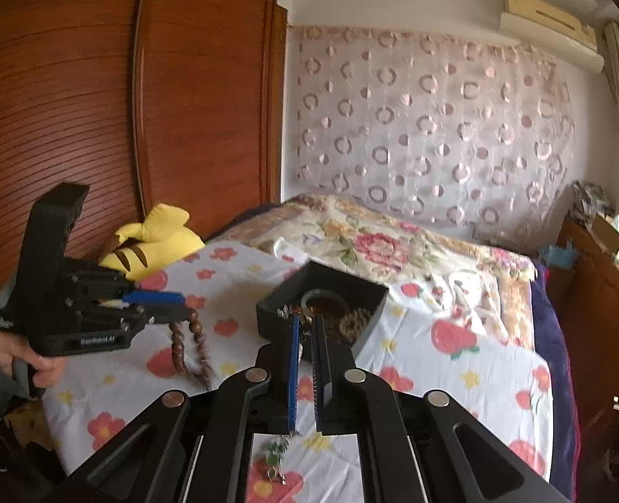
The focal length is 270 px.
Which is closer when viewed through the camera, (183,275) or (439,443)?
(439,443)

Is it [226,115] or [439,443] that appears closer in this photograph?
[439,443]

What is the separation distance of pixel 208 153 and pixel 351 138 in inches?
52.58

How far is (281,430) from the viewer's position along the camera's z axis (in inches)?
2.56

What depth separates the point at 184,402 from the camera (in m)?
0.061

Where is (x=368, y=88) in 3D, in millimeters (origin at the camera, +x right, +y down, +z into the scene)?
(462, -1261, 1752)

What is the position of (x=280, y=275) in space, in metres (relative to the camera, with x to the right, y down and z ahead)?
(-0.051, 0.043, 0.464)

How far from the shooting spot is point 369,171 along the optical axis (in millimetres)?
2053

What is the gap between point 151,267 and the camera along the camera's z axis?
2.159ft

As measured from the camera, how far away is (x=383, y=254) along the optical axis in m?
1.087

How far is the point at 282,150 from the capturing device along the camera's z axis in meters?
2.334

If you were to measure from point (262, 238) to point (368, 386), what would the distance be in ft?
3.293

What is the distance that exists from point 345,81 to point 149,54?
1618 mm

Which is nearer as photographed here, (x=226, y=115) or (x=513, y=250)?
(x=226, y=115)

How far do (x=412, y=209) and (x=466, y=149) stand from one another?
65.3cm

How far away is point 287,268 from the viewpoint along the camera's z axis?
484mm

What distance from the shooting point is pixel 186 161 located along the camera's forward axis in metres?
0.937
